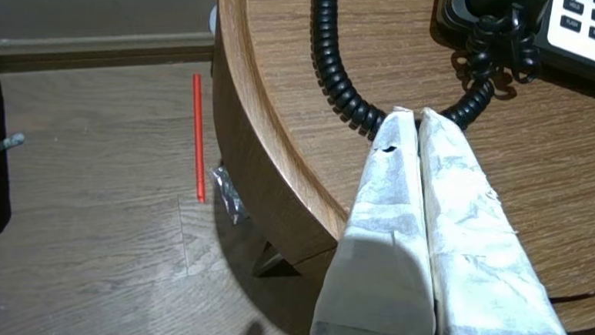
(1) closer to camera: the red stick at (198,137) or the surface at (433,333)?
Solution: The surface at (433,333).
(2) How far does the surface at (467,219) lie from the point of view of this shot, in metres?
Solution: Roughly 0.089 metres.
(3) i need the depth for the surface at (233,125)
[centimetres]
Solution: Roughly 32.3 centimetres.
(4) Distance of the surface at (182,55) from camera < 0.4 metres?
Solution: No.
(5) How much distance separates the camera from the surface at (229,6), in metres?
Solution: Roughly 0.311 metres.
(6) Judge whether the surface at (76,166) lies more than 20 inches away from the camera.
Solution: Yes.
